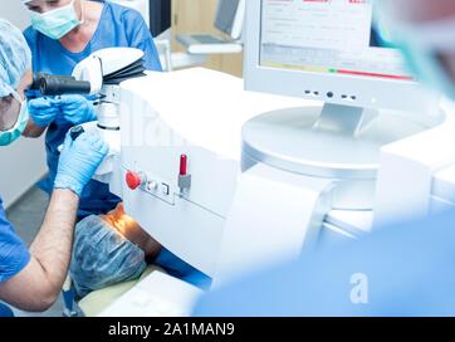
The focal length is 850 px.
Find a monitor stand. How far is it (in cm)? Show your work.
Position in the image: (326, 141)
Edges: (243, 143), (429, 126)
Apparent size = √((429 - 243)² + (143 - 126)²) = 187 px
Real size ≈ 33.2 cm
Distance = focal length × real size / apparent size = 850 × 33.2 / 187 = 150.9 cm
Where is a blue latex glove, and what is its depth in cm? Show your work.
Position in the image: (79, 161)
Edges: (63, 187), (96, 136)
Apparent size = √((96 - 63)² + (187 - 136)²) = 61 px
Real size ≈ 13.6 cm
Distance = focal length × real size / apparent size = 850 × 13.6 / 61 = 189.5 cm
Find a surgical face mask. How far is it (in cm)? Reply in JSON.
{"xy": [1, 135], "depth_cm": 190.9}
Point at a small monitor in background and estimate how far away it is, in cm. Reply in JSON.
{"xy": [223, 23], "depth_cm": 365.0}
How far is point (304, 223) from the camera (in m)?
1.392
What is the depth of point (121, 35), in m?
2.481
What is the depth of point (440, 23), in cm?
103.7
